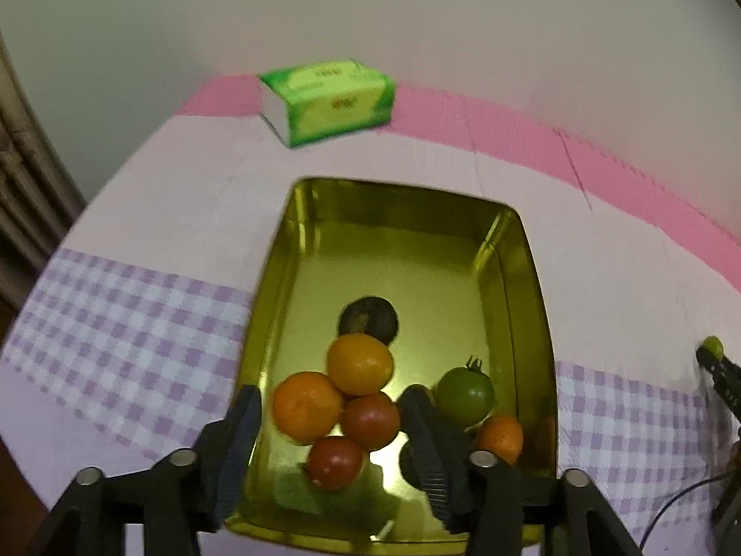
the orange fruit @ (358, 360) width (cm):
4
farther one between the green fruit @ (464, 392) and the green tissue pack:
green tissue pack
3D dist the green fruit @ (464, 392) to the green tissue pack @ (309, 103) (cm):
29
